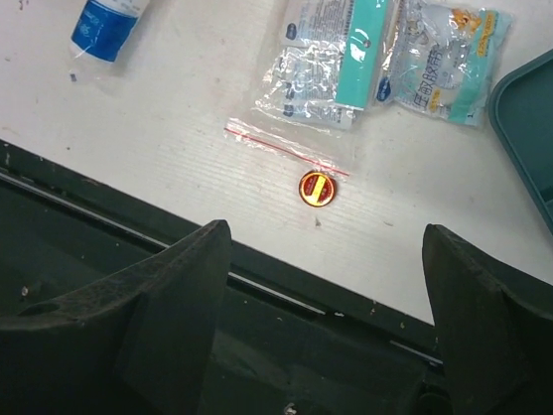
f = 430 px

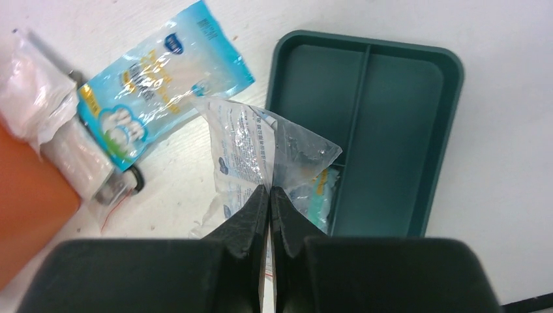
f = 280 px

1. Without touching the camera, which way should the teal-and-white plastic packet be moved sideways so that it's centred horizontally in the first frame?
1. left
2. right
1
